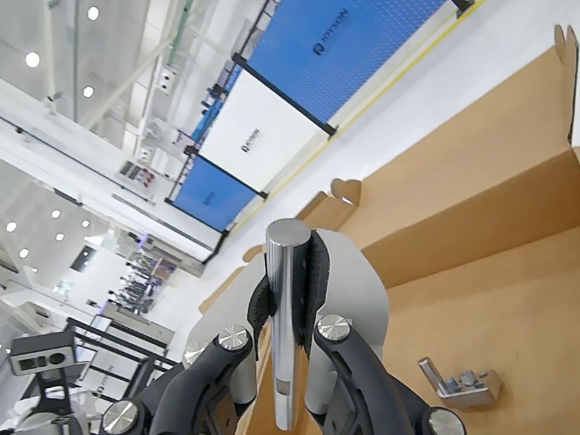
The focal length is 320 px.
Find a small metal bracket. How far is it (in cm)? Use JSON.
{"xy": [460, 384], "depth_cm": 22.5}
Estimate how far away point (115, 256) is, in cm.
543.9
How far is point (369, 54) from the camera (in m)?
2.432
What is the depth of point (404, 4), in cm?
213.5
